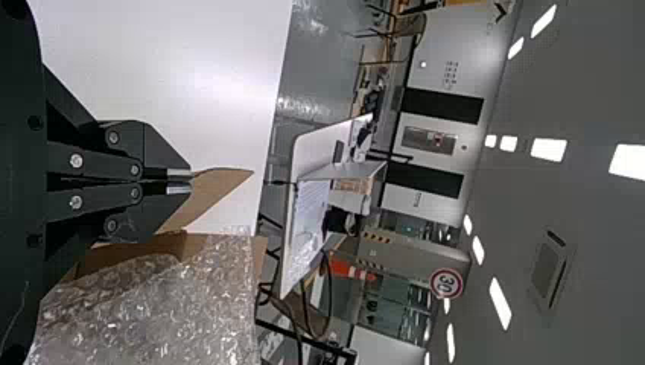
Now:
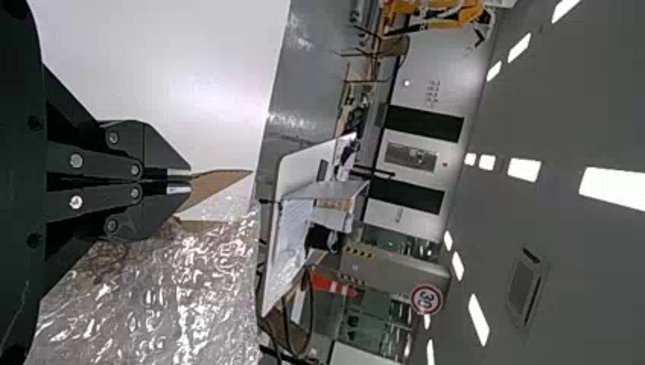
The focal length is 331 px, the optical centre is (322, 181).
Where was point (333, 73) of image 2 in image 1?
[347, 56]
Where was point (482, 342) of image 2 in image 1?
[505, 326]
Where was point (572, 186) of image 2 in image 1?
[602, 165]
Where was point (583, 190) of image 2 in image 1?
[614, 169]
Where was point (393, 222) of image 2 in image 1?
[411, 207]
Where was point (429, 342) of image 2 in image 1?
[449, 327]
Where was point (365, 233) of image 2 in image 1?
[383, 219]
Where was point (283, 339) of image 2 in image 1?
[303, 323]
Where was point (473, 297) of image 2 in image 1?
[495, 281]
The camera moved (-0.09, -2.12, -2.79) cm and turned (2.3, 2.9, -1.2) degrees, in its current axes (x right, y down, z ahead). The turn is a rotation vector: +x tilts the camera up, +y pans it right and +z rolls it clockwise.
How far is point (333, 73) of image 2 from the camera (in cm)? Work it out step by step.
In image 1: (347, 56)
Lens distortion: small
With the camera's turn undone = (347, 56) rotated by (-2.3, -2.9, 1.2) degrees = (332, 72)
Disparity in x = 332 - 333 = -1 px, too small to triangulate
Depth ≈ 393.9 cm
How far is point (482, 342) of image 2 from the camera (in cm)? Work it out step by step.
In image 1: (505, 326)
Lens distortion: small
With the camera's turn undone = (505, 326) rotated by (-2.3, -2.9, 1.2) degrees = (484, 342)
Disparity in x = 484 - 482 = 2 px, too small to triangulate
Depth ≈ 457.2 cm
